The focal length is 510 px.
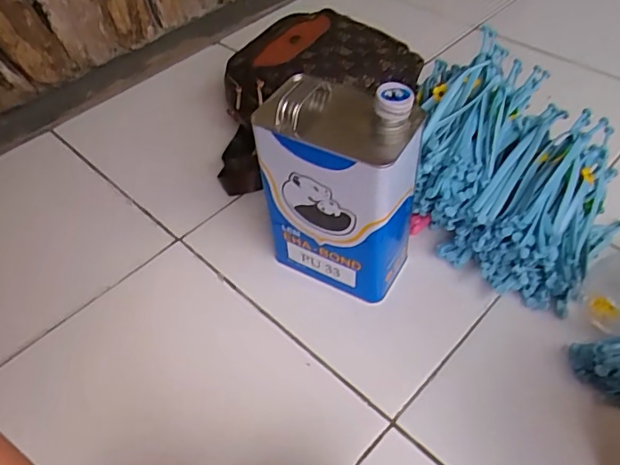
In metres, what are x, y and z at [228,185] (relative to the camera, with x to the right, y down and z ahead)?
(-0.126, -0.072, 0.795)

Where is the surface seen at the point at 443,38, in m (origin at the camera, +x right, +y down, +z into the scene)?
(0.313, -0.455, 1.207)

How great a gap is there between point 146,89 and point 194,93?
9.8 cm

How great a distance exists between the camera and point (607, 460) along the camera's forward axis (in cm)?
53.6

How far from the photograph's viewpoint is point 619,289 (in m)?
0.623

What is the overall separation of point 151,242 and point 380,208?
37.5 cm

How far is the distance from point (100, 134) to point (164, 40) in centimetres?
23.0

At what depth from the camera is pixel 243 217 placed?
0.768 metres

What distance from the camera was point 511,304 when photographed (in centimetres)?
64.5

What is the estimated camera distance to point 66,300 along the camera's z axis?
2.303 ft

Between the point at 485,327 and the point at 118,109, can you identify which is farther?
the point at 118,109

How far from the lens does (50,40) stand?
0.855 m

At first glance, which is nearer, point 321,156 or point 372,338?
point 321,156

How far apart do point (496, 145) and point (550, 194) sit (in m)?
0.097

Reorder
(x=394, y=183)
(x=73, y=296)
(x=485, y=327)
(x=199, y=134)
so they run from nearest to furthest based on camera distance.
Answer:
(x=394, y=183)
(x=485, y=327)
(x=73, y=296)
(x=199, y=134)

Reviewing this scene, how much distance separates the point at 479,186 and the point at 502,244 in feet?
0.258

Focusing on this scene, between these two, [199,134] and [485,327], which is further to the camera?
[199,134]

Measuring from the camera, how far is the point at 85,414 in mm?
609

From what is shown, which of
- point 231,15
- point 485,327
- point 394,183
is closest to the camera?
point 394,183

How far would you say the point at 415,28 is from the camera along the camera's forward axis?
1.196 m

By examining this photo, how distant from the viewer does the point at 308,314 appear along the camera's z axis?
69.0 centimetres

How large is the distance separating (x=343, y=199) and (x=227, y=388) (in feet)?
0.893

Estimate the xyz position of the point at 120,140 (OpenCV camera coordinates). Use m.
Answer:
(-0.343, -0.167, 0.931)
